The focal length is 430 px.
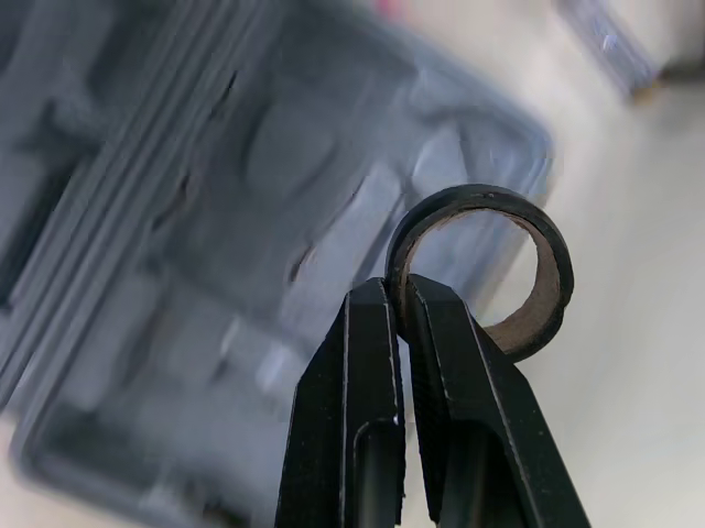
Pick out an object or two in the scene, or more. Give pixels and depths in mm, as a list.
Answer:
- tape roll [476,198]: 81 mm

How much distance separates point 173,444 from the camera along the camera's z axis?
0.162m

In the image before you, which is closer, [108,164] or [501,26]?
[108,164]

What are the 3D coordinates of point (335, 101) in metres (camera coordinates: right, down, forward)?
(-0.005, -0.057, 0.151)

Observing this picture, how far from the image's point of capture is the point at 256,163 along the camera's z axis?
0.496 ft

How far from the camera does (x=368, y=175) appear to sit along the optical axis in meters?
0.156

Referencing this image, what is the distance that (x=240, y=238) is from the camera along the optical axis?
15.5 cm

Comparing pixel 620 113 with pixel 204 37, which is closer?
pixel 204 37

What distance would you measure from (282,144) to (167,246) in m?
0.053

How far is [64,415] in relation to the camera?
0.148 m

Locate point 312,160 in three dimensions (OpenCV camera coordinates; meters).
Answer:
(-0.013, -0.037, 0.154)

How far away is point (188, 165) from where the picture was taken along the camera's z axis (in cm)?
14.6

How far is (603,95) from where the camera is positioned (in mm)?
169

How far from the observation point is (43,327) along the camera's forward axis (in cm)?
14.2

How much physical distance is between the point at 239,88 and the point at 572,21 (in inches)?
5.07

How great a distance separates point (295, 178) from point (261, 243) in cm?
2.6

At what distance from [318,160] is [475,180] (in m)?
0.058
